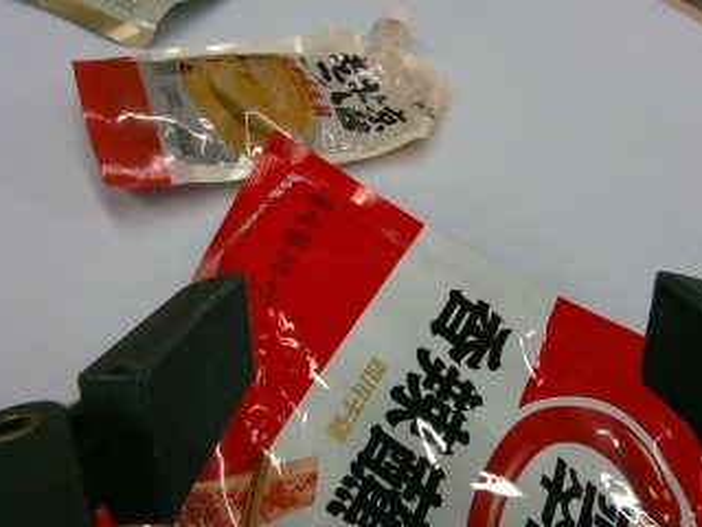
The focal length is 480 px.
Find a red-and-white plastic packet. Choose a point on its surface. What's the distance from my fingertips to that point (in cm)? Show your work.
Where the fingertips would meet: pixel (444, 290), depth ≈ 11.2 cm
Red-and-white plastic packet: pixel (187, 108), depth ≈ 18.2 cm
Forward = object depth - fingertip depth = 18.2 - 11.2 = 7.0 cm
Right of the fingertips ≈ -9.3 cm
Down from the fingertips ≈ -6.6 cm
Straight-line distance = √(forward² + right² + down²) = √(7.0² + (-9.3)² + (-6.6)²) = 13.4 cm
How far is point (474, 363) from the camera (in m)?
0.15
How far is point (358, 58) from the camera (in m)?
0.24
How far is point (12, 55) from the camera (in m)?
0.21
